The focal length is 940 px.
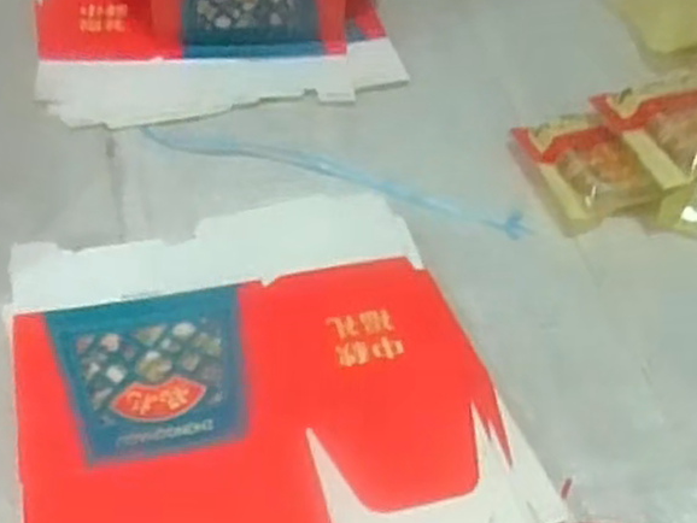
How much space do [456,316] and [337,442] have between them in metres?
0.14

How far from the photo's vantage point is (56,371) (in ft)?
1.80

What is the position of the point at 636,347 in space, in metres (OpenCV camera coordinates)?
(0.185, 0.056, 0.610)

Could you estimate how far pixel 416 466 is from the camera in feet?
1.73

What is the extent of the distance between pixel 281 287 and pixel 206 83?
0.24 metres

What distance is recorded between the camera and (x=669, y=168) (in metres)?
0.66

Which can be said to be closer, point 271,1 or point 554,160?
point 554,160

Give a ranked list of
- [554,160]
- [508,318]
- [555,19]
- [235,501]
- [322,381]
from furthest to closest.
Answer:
[555,19]
[554,160]
[508,318]
[322,381]
[235,501]

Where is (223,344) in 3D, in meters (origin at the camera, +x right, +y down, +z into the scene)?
(-0.077, 0.051, 0.577)

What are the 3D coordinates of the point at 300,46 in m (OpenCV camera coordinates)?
(-0.041, -0.185, 0.806)

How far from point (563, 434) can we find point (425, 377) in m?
0.09

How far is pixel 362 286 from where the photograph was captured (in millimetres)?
620

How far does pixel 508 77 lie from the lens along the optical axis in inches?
31.39

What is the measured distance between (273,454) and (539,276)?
0.23 meters

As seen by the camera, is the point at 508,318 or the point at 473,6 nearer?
the point at 508,318

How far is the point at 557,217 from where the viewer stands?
681 millimetres

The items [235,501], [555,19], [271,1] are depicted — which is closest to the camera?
[235,501]

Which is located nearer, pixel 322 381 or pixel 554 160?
pixel 322 381

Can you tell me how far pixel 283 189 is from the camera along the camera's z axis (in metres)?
0.69

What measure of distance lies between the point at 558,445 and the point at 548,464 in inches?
0.58

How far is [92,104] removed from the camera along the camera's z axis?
73.9cm

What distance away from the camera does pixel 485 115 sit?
753 millimetres

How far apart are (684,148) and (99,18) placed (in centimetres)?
49.6
